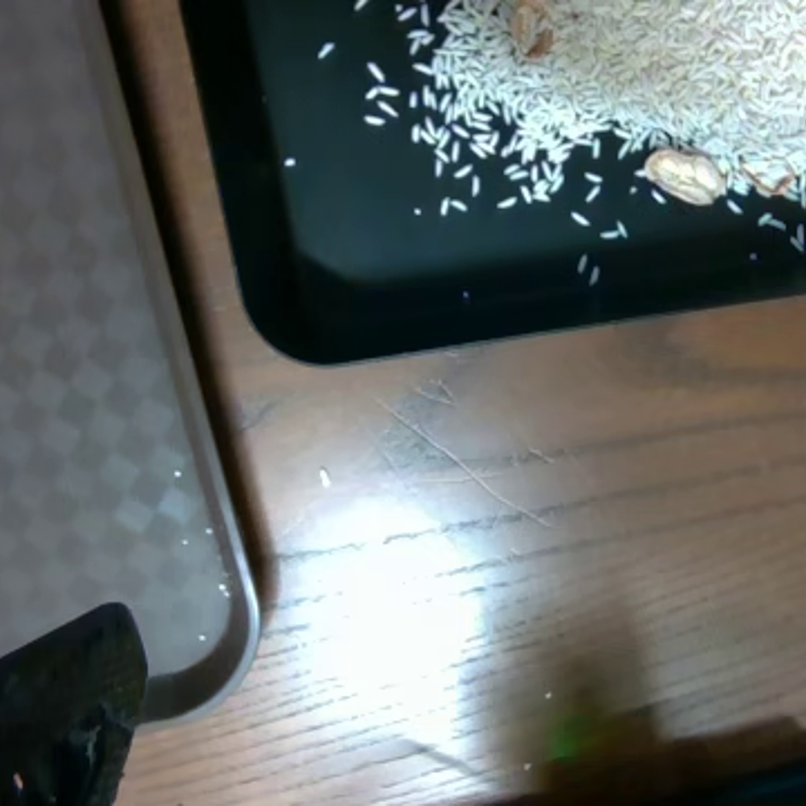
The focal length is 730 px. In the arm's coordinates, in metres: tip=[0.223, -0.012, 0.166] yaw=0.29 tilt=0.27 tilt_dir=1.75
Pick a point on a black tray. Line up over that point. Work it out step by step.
Black tray: pixel (375, 280)
Spot straight below the gripper: (473, 414)
Gap right in the picture ≈ -0.035 m
Gap up in the picture ≈ 0.050 m
Picture right, in the arm's axes = (cos(yaw), sin(yaw)) = (cos(0.29), sin(0.29)) = (0.958, 0.286)
Picture up, in the arm's axes = (-sin(yaw), cos(yaw)) = (-0.286, 0.958)
Move = gap right * picture right + gap up * picture up = -0.035 * (0.958, 0.286) + 0.050 * (-0.286, 0.958) = (-0.048, 0.038) m
Target = tip + move = (0.223, -0.012) + (-0.048, 0.038) = (0.175, 0.026) m
Distance to move = sqrt((-0.048)^2 + 0.038^2) = 0.061 m
Lined up before the move (within 0.02 m)? 0.061 >= 0.02, so no
